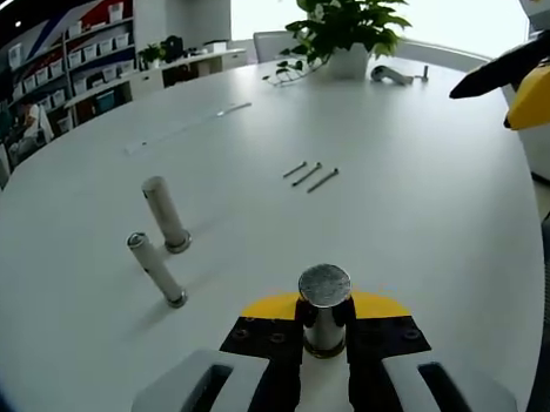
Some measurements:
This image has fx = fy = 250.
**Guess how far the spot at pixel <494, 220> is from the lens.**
18 cm, roughly.

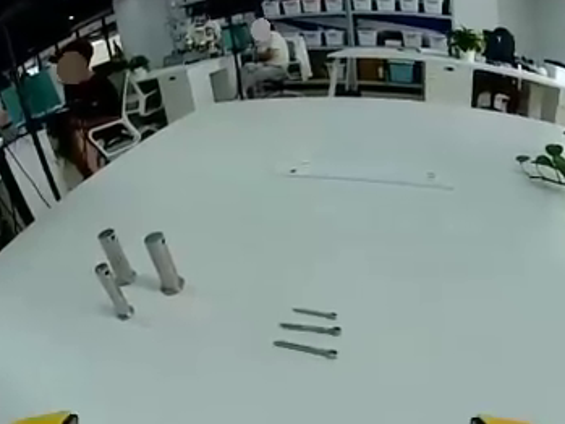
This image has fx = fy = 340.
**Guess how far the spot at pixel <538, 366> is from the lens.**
20 cm, roughly.

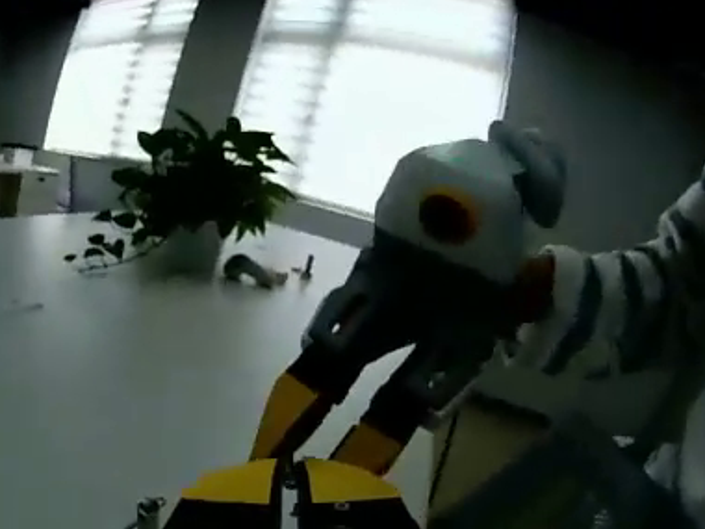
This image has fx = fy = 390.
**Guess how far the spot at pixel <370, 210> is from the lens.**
250 cm, roughly.

